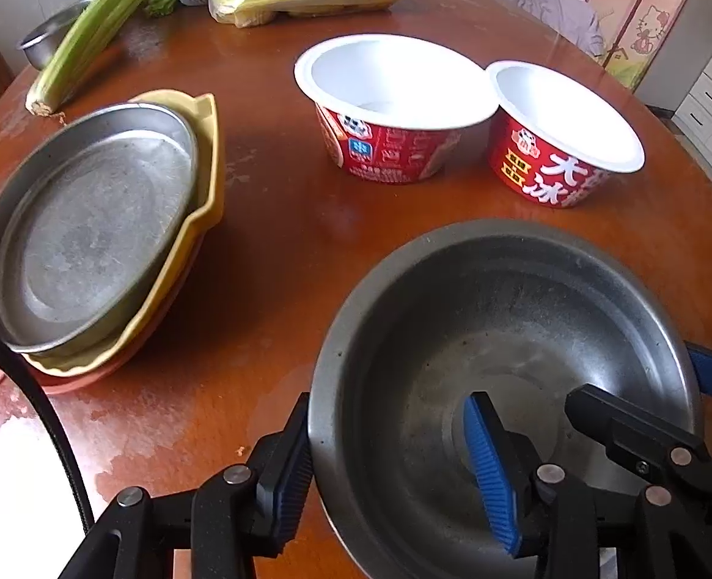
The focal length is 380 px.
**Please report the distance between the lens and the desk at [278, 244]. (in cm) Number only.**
17.8

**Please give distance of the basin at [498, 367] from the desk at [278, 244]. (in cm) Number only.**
11.5

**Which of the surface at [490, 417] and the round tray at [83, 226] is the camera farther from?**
round tray at [83, 226]

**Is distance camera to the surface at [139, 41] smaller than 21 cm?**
no

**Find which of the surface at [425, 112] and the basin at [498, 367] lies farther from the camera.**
surface at [425, 112]

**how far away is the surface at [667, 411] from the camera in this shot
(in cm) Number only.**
10.3

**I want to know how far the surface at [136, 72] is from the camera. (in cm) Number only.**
27.3

